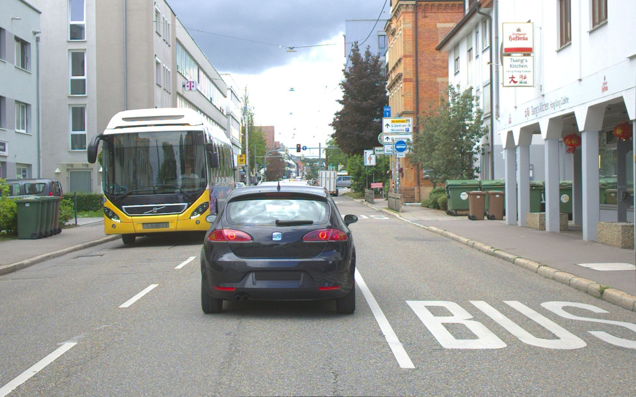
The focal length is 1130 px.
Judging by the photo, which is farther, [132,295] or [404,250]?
[404,250]

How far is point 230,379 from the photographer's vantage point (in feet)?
28.3

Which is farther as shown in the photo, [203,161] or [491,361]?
[203,161]

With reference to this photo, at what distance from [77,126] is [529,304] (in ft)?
150

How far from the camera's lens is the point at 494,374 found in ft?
29.7

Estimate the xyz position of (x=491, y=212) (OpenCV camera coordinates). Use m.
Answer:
(6.42, 0.66, 41.45)

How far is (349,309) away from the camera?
1211cm

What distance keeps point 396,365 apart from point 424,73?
56.8m

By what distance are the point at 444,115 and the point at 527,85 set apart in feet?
75.2

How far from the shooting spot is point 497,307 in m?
13.8

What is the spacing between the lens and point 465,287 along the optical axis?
16222 millimetres

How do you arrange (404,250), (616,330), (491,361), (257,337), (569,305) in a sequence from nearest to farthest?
(491,361) → (257,337) → (616,330) → (569,305) → (404,250)

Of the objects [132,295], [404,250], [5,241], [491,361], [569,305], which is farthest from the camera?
[5,241]

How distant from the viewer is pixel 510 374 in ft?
29.8

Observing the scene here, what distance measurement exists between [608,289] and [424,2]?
51.8 meters

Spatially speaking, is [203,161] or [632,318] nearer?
[632,318]

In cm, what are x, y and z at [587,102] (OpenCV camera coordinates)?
(616, -207, 2572)

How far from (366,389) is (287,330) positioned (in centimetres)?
326

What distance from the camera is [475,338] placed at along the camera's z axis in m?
11.0

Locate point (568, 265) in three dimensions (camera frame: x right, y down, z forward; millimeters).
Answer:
(4140, 1165, 18621)

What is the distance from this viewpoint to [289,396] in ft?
26.5

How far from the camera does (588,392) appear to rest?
8390 millimetres

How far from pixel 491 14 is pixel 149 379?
4099cm
